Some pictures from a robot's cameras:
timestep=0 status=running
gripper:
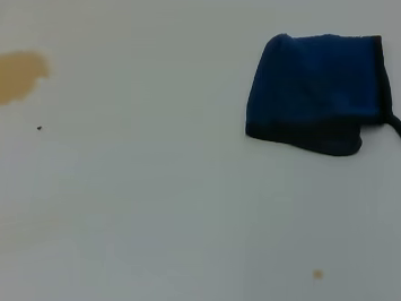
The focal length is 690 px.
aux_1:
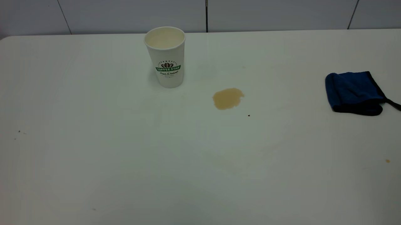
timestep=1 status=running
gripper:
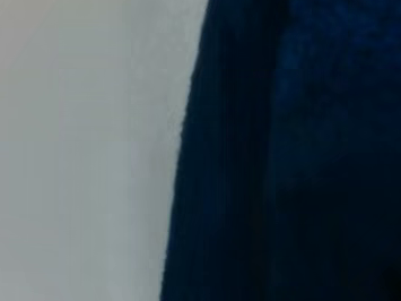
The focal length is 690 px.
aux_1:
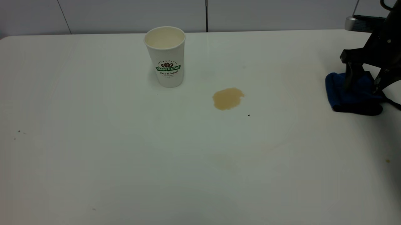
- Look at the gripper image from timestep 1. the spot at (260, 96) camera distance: 137 millimetres
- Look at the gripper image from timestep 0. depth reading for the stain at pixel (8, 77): 629 millimetres
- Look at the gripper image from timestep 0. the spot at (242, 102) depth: 613 millimetres
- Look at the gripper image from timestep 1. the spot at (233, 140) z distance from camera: 139 millimetres
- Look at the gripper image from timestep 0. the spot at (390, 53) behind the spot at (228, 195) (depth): 97 millimetres
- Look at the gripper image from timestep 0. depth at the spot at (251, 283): 505 millimetres
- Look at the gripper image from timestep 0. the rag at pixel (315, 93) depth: 605 millimetres
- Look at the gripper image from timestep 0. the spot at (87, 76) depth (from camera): 630 millimetres
